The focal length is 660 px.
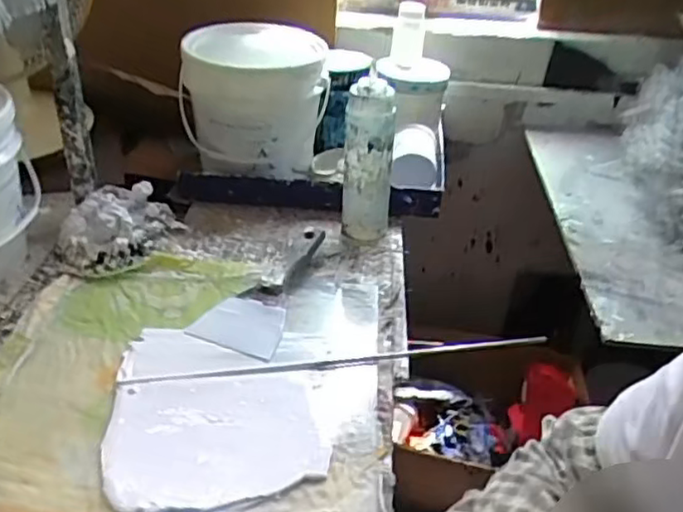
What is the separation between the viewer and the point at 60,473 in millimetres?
532

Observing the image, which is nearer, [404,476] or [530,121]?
[404,476]

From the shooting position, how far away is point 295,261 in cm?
75.4

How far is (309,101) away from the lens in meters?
0.910

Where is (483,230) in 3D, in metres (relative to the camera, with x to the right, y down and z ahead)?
(0.283, -0.050, 1.307)

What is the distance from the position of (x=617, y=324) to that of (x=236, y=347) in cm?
40.5

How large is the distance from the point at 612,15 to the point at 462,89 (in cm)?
25.0

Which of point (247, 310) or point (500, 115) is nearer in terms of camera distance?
point (247, 310)

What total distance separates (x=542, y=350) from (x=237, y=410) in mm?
916

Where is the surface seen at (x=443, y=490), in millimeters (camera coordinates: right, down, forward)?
(163, 376, 1056)

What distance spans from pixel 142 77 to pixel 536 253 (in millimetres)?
817

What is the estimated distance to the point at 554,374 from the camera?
3.903 feet

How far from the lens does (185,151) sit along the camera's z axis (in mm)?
1058

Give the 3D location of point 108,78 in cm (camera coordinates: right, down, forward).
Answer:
(-35.9, -27.4, 101.2)

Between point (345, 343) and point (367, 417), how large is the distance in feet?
0.325

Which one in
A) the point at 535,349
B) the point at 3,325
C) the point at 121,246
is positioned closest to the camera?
the point at 3,325

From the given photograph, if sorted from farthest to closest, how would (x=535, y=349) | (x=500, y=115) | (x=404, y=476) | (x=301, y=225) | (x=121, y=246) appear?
(x=535, y=349) > (x=500, y=115) > (x=404, y=476) > (x=301, y=225) > (x=121, y=246)

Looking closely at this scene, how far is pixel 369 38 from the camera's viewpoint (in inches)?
46.58

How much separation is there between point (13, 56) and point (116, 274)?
38.6 centimetres

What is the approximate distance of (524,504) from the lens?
356 mm

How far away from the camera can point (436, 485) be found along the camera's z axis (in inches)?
41.57

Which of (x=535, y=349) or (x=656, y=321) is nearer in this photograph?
(x=656, y=321)

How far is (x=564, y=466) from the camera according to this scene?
37.3 centimetres
